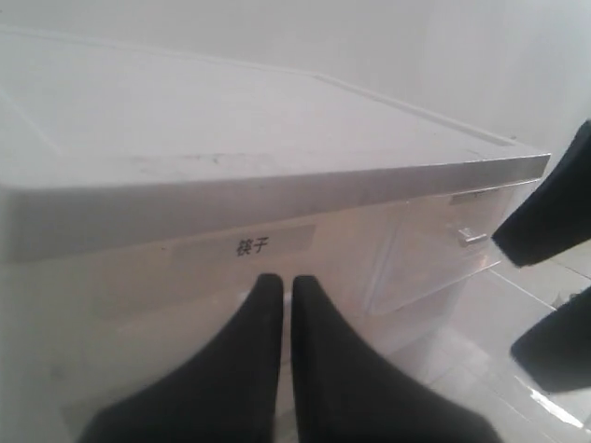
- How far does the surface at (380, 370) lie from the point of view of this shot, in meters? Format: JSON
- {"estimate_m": 0.073}
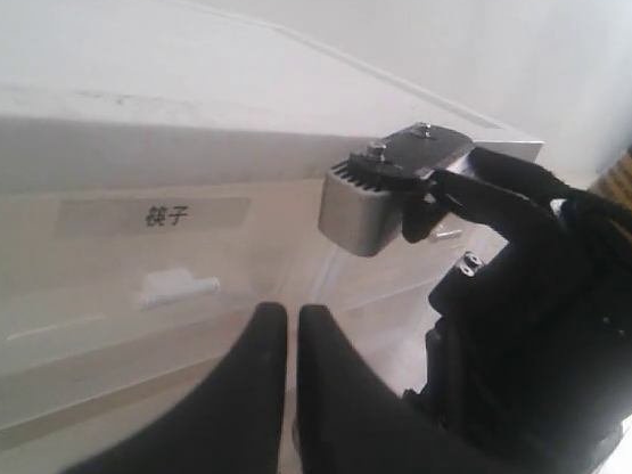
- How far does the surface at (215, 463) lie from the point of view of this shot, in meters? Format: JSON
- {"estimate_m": 0.060}
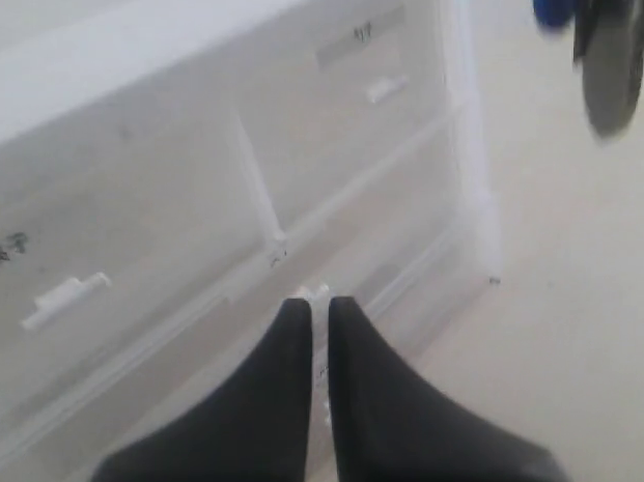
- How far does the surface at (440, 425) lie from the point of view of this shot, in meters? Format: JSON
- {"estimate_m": 0.067}
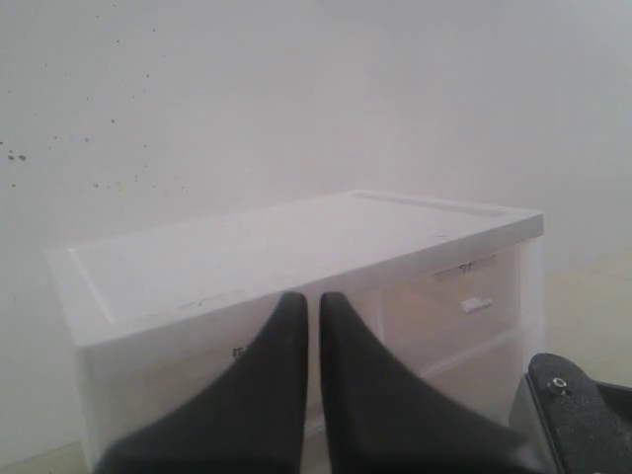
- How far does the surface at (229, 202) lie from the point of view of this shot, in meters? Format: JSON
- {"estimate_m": 0.557}
